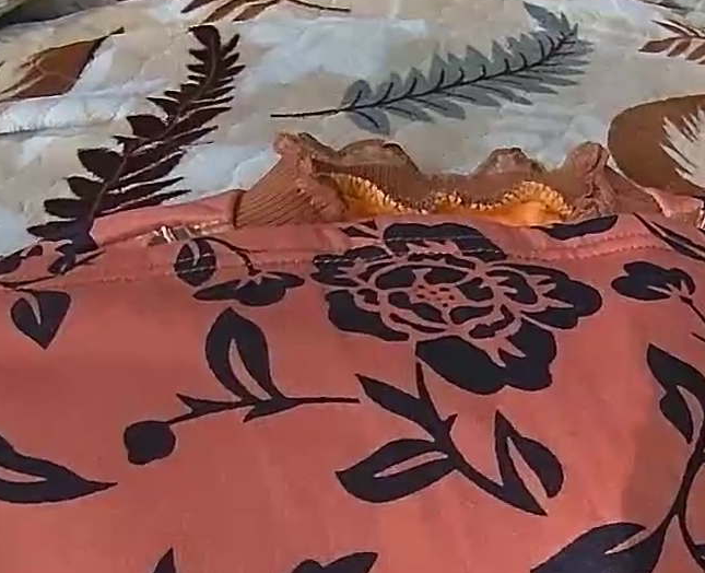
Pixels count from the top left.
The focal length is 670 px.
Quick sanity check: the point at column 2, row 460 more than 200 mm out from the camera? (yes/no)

no

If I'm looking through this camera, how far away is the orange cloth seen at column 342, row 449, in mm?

137 mm.

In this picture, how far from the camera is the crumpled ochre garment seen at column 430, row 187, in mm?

Somewhere near 247 mm.

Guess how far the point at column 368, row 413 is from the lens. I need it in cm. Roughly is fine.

14 cm.

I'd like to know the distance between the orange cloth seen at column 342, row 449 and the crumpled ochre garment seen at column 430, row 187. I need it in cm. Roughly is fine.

About 13 cm, straight-line.

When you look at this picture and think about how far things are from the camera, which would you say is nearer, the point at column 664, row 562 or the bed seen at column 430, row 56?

The point at column 664, row 562 is the nearer one.

